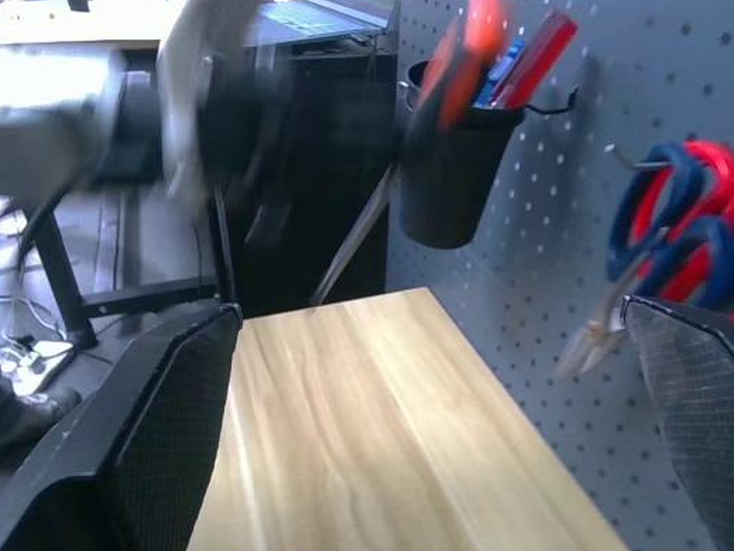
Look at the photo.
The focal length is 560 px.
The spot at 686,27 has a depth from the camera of 10.3 in.
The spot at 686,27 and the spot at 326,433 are 14.9 in apart.
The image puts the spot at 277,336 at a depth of 22.9 in.
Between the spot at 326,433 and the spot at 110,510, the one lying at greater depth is the spot at 326,433.
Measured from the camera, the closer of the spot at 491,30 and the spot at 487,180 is the spot at 491,30.
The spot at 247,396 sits 20.0 in from the camera.
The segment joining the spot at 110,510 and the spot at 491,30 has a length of 11.0 in.
